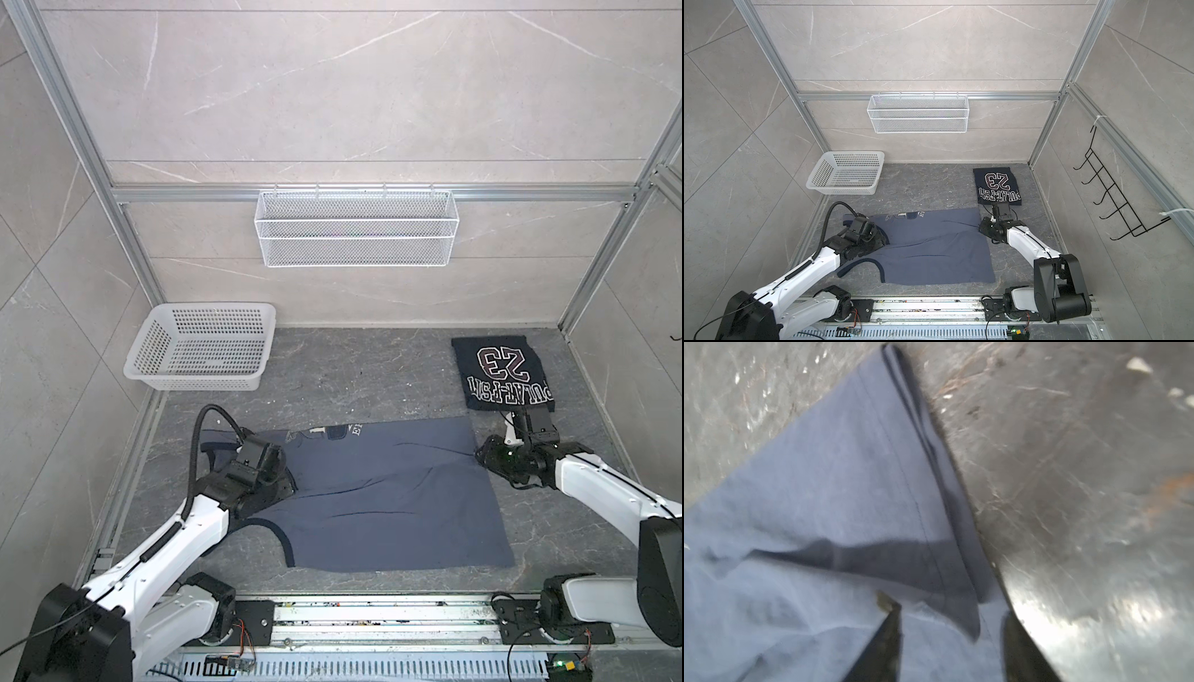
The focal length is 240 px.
Is the hem at [921, 457] leftward or rightward of the gripper?
=> Left
What up/down adjustment of the end effector, in its own frame, centers it on the hem at [921, 457]? Answer in centimetres.
=> 3.9 centimetres up
How far forward, along the gripper's axis, is the hem at [921, 457] from the tips of the jaws? Answer in centimetres.
=> About 6.7 centimetres
